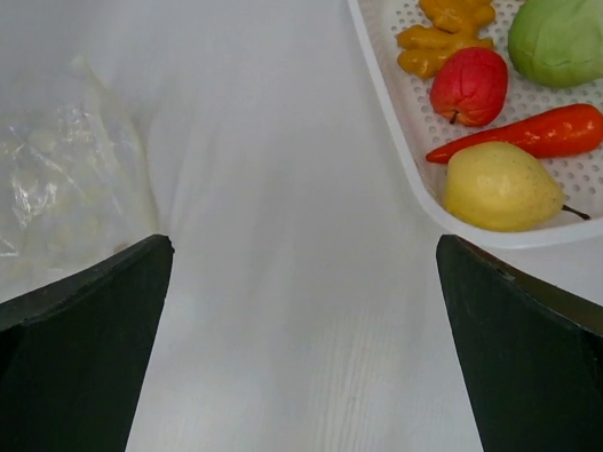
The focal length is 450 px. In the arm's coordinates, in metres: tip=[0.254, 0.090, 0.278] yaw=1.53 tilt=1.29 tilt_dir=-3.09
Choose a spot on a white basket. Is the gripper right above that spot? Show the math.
White basket: pixel (375, 74)
Spot straight below the gripper: (392, 321)
Gap right in the image ≈ 0.007 m, after correcting for the viewing angle (in raw pixels, the point is left of the landing spot)
Gap up in the image ≈ 0.190 m
Image right, in the arm's axes = (cos(yaw), sin(yaw)) = (cos(1.53), sin(1.53)) = (0.041, 0.999)
Image up, in the arm's axes = (-sin(yaw), cos(yaw)) = (-0.999, 0.041)
Move = gap right · image right + gap up · image up = 0.007 · (0.041, 0.999) + 0.190 · (-0.999, 0.041) = (-0.190, 0.015) m
New position = tip + move = (0.254, 0.090) + (-0.190, 0.015) = (0.064, 0.105) m
Length of the move = √((-0.190)² + 0.015²) = 0.191 m
Lined up (within 0.02 m)? 0.191 ≥ 0.02, so no
